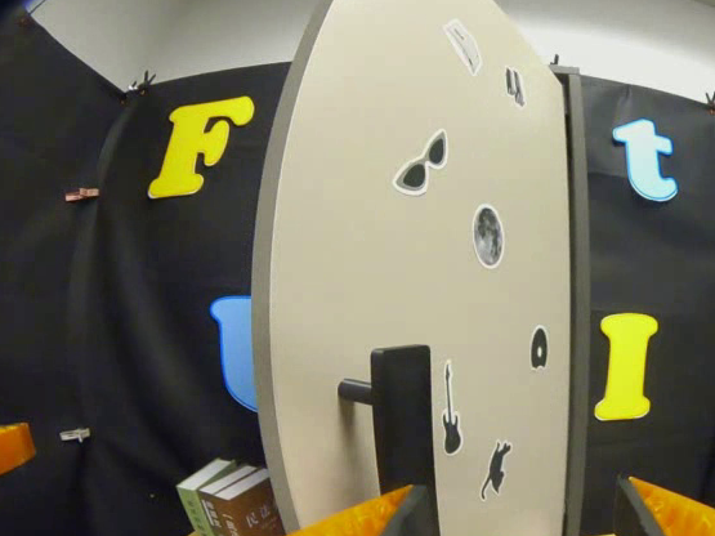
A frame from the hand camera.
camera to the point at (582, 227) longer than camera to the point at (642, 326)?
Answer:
Nope
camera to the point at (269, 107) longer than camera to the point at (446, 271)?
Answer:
Yep
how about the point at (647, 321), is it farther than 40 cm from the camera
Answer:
Yep
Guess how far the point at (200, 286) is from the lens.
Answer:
Roughly 74.1 cm.
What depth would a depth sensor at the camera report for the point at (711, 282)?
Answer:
That's 80.5 cm.
